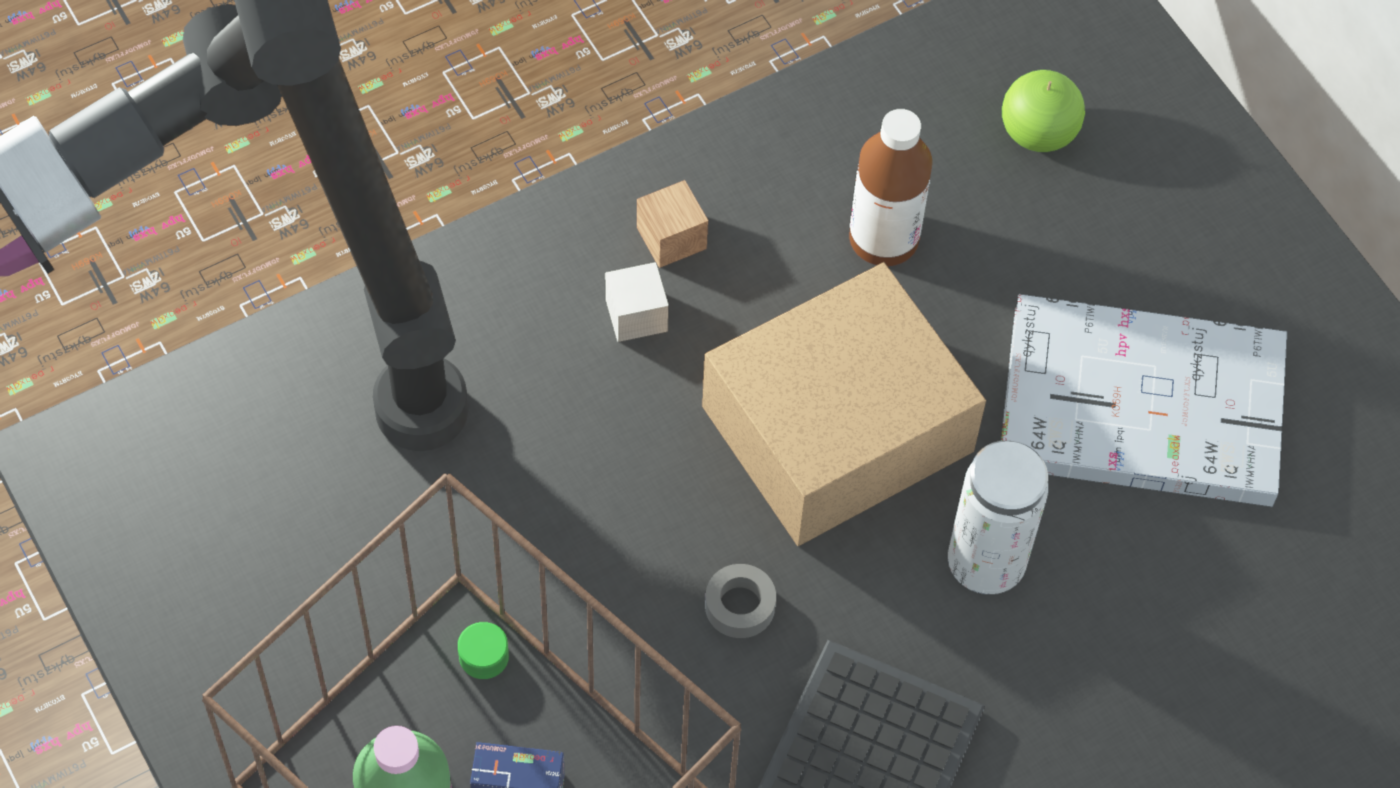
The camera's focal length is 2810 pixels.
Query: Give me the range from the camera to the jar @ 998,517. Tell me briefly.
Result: Looks like 2.08 meters.
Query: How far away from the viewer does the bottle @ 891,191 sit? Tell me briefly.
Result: 2.24 meters.
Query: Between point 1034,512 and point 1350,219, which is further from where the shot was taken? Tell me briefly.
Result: Point 1350,219 is the farther one.
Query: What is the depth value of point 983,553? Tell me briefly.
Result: Roughly 2.13 meters.
